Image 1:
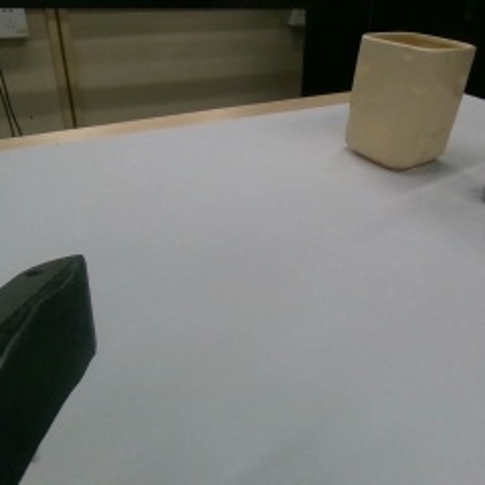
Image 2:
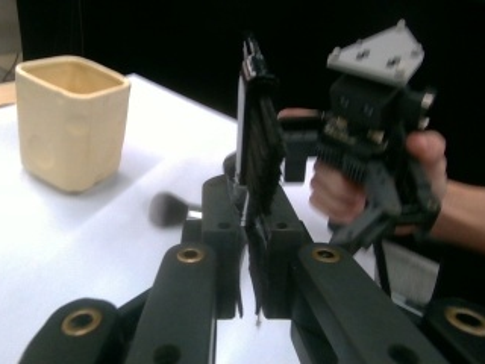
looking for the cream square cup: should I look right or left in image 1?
Right
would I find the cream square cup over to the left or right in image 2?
Left
